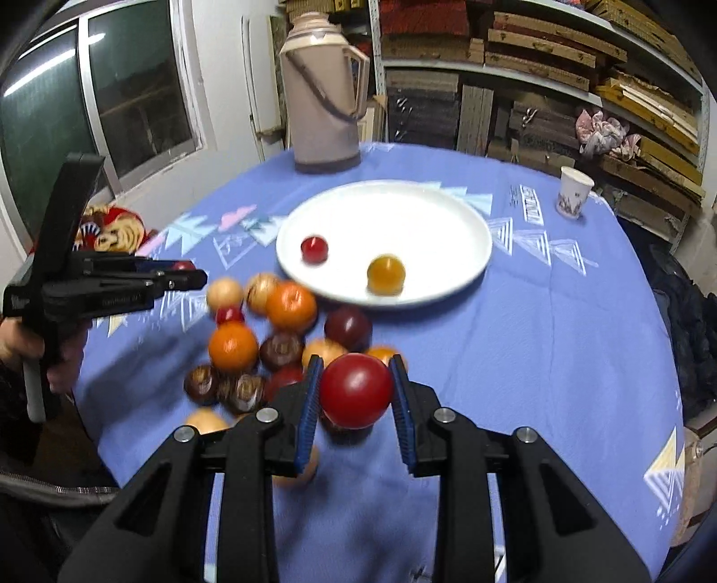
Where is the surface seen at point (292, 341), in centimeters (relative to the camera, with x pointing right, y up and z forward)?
(-5.3, -4.0, 23.0)

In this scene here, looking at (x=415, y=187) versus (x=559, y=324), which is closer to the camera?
(x=559, y=324)

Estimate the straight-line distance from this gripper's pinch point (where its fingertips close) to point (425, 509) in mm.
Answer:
118

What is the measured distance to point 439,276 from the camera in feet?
0.952

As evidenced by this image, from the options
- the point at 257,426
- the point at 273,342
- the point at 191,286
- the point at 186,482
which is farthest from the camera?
the point at 273,342

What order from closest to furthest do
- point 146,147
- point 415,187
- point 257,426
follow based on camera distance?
point 257,426 < point 415,187 < point 146,147

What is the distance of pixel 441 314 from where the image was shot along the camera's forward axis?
0.262m

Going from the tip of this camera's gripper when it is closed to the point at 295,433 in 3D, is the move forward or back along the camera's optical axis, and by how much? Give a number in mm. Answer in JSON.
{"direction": "back", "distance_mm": 60}

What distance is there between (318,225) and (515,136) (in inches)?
50.62

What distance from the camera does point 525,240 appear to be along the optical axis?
34.2 cm

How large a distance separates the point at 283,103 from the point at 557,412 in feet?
6.319

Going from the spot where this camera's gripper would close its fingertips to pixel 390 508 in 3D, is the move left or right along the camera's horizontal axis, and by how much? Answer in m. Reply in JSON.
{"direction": "right", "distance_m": 0.023}

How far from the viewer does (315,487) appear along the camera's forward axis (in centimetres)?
15.8

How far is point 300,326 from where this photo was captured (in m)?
0.242

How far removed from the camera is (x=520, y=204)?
16.64 inches

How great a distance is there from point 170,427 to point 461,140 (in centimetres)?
156.7

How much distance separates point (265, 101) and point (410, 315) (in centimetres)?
171.8

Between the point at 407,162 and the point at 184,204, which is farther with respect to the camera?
the point at 184,204

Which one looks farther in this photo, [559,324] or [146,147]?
[146,147]

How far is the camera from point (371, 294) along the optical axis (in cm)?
27.9

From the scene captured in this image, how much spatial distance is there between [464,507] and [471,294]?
26.1 centimetres

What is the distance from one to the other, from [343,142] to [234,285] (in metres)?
0.417

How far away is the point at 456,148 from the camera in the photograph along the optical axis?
1.255m

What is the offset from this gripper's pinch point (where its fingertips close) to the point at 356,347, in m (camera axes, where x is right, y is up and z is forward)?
(0.000, -0.005, 0.091)

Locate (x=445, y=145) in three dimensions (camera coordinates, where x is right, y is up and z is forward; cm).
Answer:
(49.1, 81.0, 127.0)

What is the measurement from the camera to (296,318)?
0.238 m

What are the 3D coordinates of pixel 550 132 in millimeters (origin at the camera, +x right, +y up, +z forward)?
(941, 782, 891)
